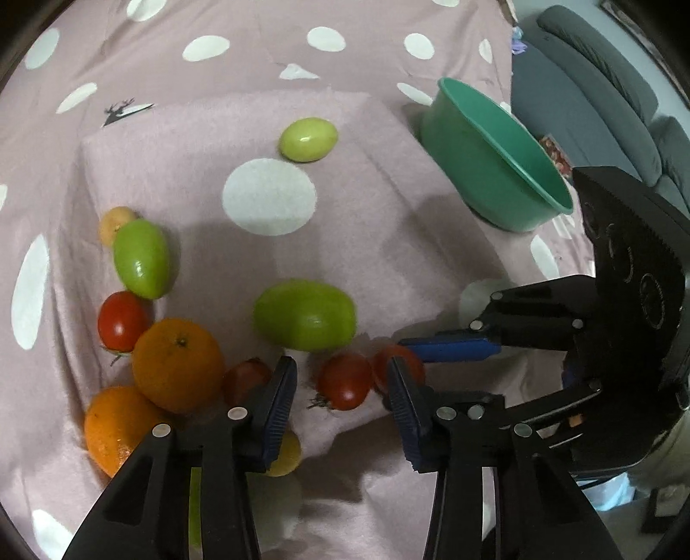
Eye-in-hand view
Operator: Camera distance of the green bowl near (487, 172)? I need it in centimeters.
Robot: 18.2
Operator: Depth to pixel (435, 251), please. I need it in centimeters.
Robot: 18.3
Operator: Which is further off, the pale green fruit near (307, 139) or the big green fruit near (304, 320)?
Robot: pale green fruit
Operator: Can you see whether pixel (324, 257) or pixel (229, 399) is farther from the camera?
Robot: pixel (324, 257)
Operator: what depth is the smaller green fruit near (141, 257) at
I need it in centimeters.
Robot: 10.3
